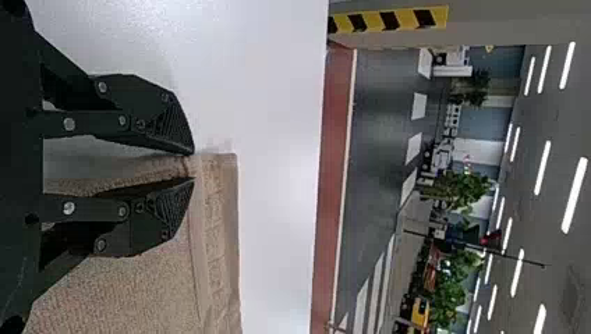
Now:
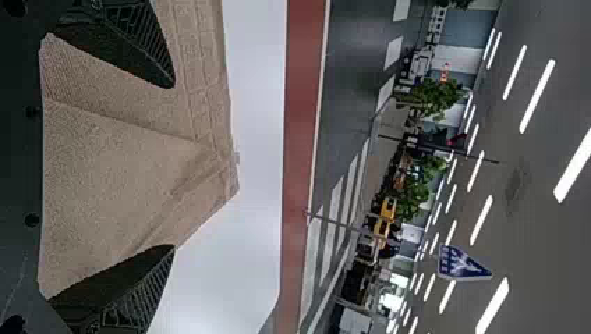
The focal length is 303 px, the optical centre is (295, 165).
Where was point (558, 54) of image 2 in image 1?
[587, 151]
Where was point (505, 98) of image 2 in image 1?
[536, 192]
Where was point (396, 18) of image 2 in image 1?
[414, 117]
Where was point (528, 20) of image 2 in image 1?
[546, 118]
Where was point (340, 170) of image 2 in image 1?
[365, 271]
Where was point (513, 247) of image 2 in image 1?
out of view
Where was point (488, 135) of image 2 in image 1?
[524, 230]
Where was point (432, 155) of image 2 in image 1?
[463, 249]
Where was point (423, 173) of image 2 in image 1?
[455, 269]
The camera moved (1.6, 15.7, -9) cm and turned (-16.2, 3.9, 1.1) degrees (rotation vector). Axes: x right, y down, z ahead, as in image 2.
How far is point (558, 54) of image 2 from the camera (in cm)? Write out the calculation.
Same point in image 1: (587, 151)
Lens distortion: small
Corrected for the turn = (587, 151) rotated by (16.2, -3.9, -1.1) degrees = (563, 60)
Parallax in y = 60 - 54 = 6 px, too small to triangulate
Estimated depth ≈ 480.9 cm
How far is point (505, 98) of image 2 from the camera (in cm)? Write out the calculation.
Same point in image 1: (536, 192)
Lens distortion: small
Corrected for the turn = (536, 192) rotated by (16.2, -3.9, -1.1) degrees = (507, 102)
Parallax in y = 102 - 98 = 4 px, too small to triangulate
Estimated depth ≈ 734.1 cm
